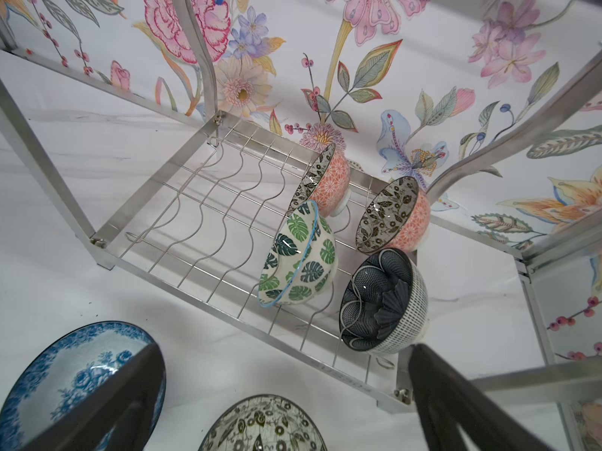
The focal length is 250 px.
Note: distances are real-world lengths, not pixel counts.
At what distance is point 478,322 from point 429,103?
0.326 meters

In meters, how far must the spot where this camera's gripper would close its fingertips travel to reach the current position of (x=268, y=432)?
0.219

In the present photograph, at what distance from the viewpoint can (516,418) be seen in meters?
0.350

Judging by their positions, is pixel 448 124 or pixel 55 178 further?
pixel 448 124

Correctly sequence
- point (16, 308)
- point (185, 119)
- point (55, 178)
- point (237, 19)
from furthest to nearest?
point (185, 119), point (237, 19), point (16, 308), point (55, 178)

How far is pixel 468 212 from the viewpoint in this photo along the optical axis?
1.747 feet

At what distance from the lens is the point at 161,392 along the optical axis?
0.834 feet

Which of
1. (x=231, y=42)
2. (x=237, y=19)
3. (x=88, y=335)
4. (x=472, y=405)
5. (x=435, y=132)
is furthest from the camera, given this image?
(x=435, y=132)

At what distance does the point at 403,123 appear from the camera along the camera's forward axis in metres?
0.444

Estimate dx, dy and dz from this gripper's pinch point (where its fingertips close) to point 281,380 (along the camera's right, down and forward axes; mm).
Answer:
(-17, 121, 202)

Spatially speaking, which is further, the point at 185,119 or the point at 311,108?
the point at 185,119

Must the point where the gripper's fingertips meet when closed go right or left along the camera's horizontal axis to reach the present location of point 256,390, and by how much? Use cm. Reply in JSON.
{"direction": "left", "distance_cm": 4.4}

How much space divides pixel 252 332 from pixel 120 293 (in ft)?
0.575

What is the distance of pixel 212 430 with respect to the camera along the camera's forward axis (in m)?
0.214

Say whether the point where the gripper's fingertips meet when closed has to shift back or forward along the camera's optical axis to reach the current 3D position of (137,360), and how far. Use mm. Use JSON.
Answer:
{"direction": "back", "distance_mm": 17}

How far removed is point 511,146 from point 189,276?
39.4cm

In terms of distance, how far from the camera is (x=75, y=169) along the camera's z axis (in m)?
0.369

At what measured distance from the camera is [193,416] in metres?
0.260

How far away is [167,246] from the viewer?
343mm

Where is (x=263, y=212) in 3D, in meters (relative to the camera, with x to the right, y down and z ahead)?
(-0.065, -0.022, 0.413)

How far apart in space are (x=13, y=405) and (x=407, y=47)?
1.844 ft

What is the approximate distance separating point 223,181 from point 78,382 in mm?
297

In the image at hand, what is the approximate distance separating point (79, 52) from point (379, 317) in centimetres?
73.8

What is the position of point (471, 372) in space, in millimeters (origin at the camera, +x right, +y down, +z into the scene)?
(226, 183, 364)

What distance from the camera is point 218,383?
0.918 ft

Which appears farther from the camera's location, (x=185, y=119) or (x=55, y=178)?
(x=185, y=119)

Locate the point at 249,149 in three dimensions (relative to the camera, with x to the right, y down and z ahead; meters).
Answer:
(-0.099, -0.135, 0.464)
